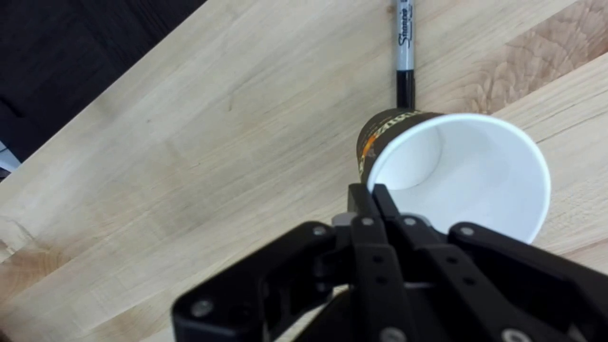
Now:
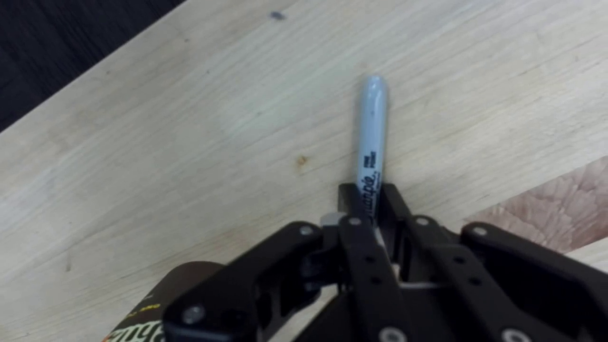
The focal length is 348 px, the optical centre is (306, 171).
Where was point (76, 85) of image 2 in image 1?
out of view
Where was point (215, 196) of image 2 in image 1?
[330, 43]
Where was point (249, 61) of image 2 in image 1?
out of view
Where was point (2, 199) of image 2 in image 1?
[192, 59]
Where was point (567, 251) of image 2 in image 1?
[584, 63]
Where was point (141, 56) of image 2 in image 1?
out of view
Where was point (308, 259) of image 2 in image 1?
on the gripper
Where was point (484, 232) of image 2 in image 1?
on the gripper
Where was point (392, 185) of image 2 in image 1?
moved
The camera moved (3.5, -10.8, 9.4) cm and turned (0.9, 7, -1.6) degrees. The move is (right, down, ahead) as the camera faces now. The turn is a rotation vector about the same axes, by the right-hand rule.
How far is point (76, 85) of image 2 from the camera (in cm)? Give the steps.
In image 1: out of view, so can't triangulate
Estimated depth ≈ 16.5 cm
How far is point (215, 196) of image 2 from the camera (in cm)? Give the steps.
In image 1: (330, 43)
Lens distortion: small
With the camera's turn undone = (330, 43) rotated by (-0.9, -7, 1.6) degrees = (291, 49)
Disparity in y = 49 − 196 = -147 px
Pixels from centre = 49 − 171 = -122 px
Depth = (focal length × move down − pixels from centre × move ahead) / disparity = (348 × (-10.8) − (-122) × 9.4) / (-147) = (-3758.4 − (-1146.8)) / (-147) = -2611.6 / (-147) = 17.8 cm
